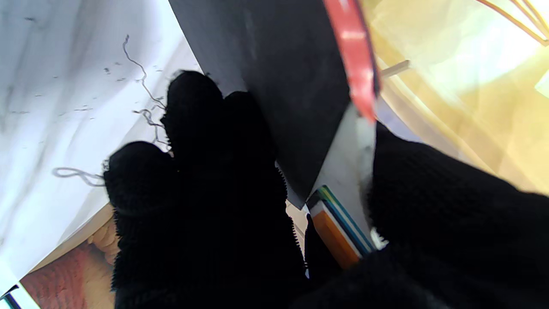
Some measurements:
**In terms of depth, which comes first from the camera: the surface at 22,95 or the surface at 161,68?
[A] the surface at 22,95
[B] the surface at 161,68**
[A] the surface at 22,95

**Of the surface at 99,91 and the surface at 31,215, is the latter farther from the camera?
[A] Yes
[B] No**
[A] Yes

**I want to know how far the surface at 495,170 is from the camera.
[A] 863 millimetres
[B] 475 millimetres**
[B] 475 millimetres

**Would you say the surface at 490,53 or the surface at 92,121 is farther from the camera?
[A] the surface at 490,53
[B] the surface at 92,121**
[A] the surface at 490,53

